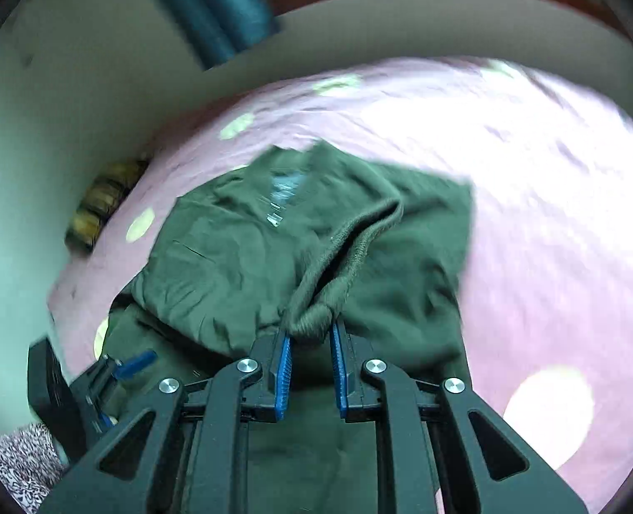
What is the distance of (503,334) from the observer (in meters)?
0.17

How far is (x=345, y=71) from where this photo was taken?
0.51 m

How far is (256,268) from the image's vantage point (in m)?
0.30

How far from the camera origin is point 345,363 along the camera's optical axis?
0.08 meters

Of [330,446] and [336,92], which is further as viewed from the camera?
[336,92]

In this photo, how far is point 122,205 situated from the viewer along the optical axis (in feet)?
2.06

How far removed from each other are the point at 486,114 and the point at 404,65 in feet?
0.82

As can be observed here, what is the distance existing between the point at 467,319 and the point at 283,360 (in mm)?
185

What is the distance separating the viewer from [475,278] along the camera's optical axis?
0.21 metres

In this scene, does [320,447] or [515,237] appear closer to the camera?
[320,447]

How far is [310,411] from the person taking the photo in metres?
0.18

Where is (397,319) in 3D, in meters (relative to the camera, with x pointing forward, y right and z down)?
(0.190, 0.063, 0.049)

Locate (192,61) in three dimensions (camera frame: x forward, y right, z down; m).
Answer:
(0.663, -0.460, -0.732)

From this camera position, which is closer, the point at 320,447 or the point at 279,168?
the point at 320,447

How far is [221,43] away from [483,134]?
0.66 meters

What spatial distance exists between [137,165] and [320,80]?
0.67 m

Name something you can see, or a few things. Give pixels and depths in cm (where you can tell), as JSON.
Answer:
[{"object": "cuff", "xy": [313, 317], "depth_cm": 10.3}, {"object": "bed", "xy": [542, 233]}]

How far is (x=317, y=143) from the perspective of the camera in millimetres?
370
